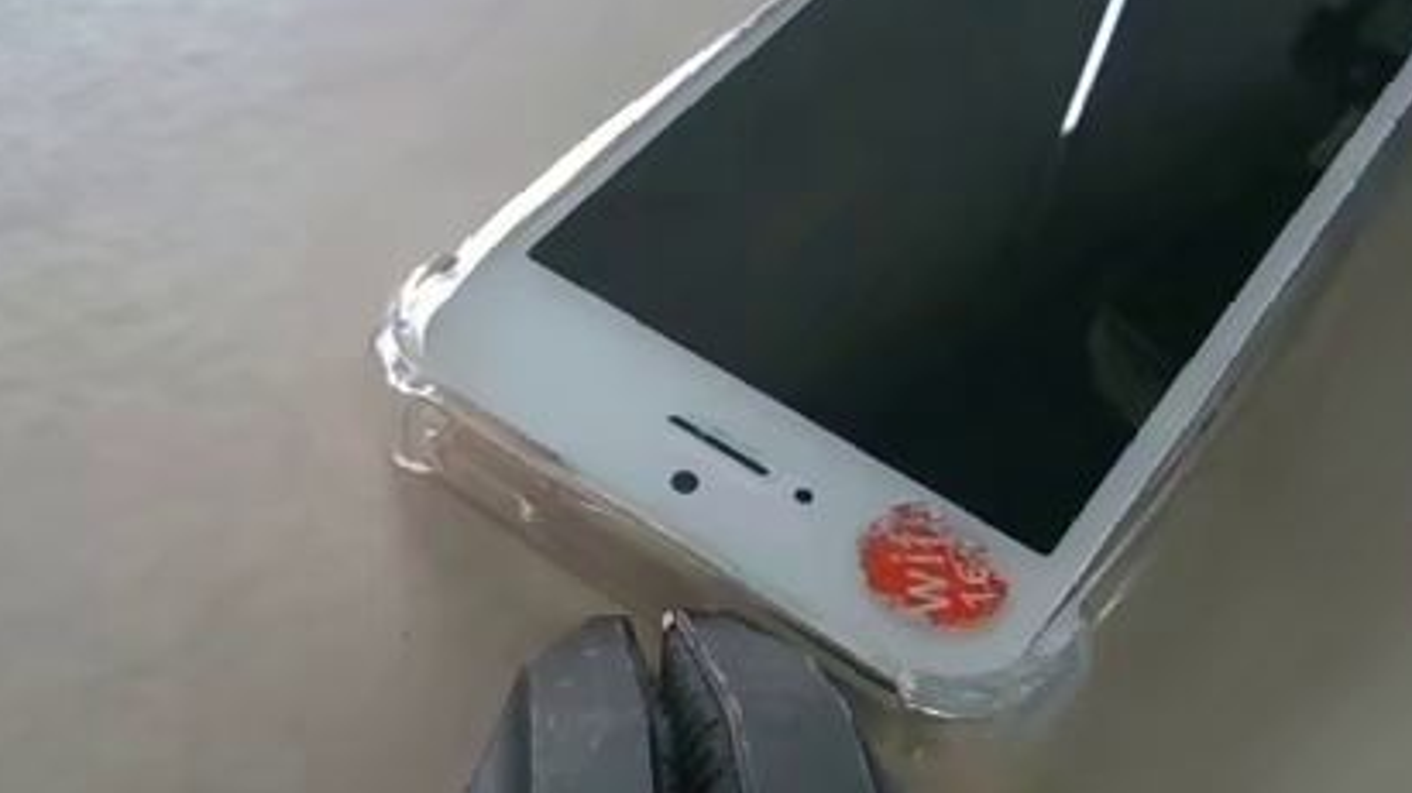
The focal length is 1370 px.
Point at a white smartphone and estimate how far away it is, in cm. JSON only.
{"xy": [949, 406], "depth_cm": 11.2}
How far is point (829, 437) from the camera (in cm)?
11.0
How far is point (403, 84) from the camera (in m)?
0.150
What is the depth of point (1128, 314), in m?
0.118
